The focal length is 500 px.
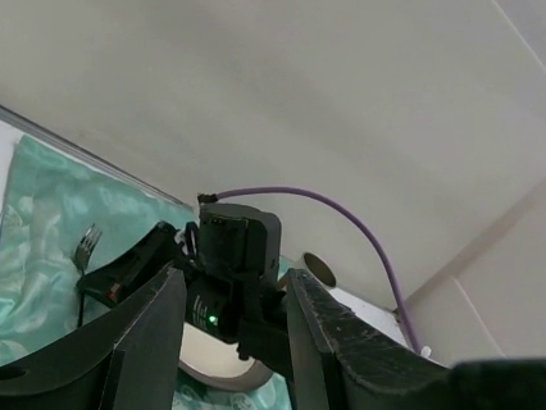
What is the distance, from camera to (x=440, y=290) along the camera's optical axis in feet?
3.756

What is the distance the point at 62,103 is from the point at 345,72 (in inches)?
16.95

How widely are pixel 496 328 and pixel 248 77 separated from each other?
2.290 feet

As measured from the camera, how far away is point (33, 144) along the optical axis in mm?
663

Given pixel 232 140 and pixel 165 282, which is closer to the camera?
pixel 165 282

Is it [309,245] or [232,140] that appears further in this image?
[309,245]

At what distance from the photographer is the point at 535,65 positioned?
2.853 feet

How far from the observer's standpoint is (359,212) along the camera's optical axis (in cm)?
97.9

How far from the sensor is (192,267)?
465 millimetres

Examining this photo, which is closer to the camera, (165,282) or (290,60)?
(165,282)

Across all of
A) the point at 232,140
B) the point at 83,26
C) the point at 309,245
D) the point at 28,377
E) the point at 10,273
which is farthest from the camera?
the point at 309,245

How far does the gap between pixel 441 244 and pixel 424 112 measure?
339 millimetres

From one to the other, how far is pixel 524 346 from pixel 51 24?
96.4cm

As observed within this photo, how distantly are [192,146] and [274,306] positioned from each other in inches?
17.42

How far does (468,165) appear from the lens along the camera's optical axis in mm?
968

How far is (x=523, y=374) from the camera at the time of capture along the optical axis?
0.110 feet

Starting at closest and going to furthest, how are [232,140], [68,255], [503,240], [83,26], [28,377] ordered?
[28,377], [68,255], [83,26], [232,140], [503,240]

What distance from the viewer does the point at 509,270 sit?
103.8 centimetres

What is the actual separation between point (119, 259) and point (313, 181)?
46.1 centimetres

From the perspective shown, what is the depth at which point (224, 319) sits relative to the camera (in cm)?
43.6

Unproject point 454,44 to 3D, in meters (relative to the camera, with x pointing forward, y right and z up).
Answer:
(0.809, 0.286, 0.254)

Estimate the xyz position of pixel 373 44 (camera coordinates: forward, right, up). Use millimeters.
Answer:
(778, 153, 245)

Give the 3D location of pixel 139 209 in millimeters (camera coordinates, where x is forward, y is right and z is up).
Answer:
(712, -192, -7)
